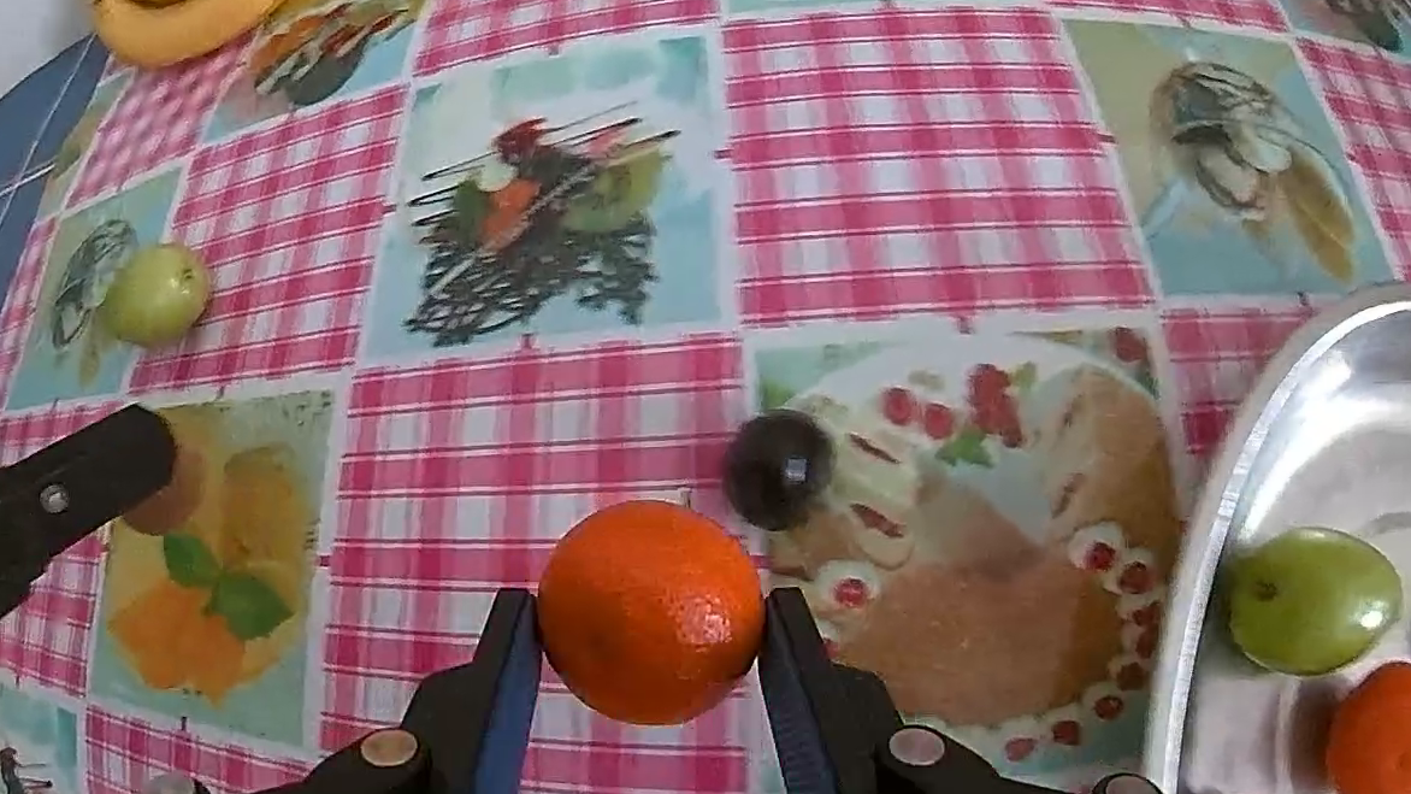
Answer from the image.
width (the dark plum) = 0.9 in.
